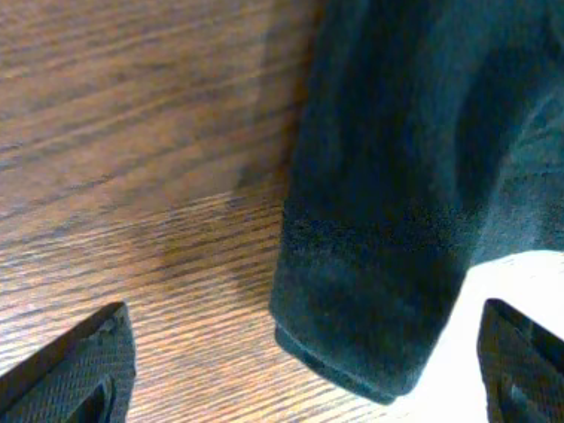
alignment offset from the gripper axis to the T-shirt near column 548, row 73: right by 64 mm / up by 36 mm
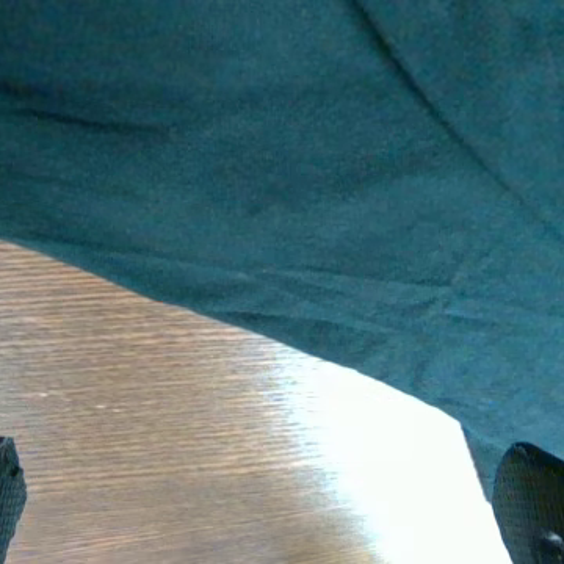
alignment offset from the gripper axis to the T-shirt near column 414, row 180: right by 54 mm / up by 28 mm
